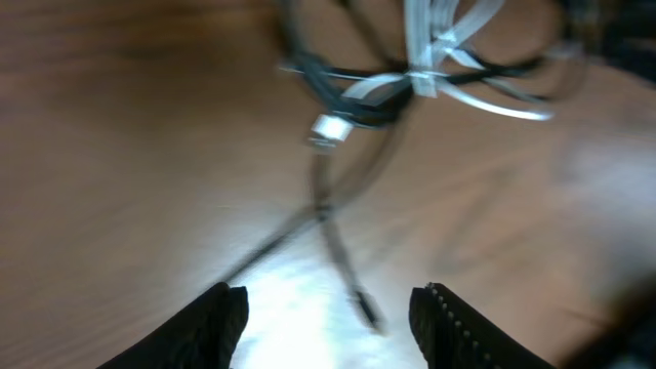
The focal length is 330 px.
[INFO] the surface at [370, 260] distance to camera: 9.9 inches
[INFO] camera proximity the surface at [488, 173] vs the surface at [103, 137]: The surface at [103, 137]
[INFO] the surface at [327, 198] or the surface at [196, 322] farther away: The surface at [327, 198]
